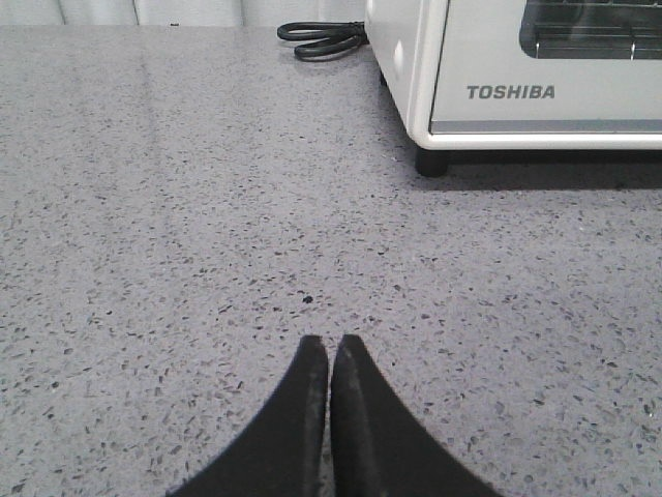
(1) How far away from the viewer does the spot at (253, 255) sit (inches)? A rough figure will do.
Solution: Approximately 9 in.
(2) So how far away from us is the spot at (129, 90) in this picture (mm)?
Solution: 379 mm.
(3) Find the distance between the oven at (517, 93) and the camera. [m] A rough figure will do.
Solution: Roughly 0.23 m.
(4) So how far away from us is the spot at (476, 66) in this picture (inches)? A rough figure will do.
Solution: Close to 9 in.
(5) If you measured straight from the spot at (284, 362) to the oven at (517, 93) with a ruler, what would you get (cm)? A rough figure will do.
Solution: 15 cm or so.
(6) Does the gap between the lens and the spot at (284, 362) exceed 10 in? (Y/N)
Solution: N
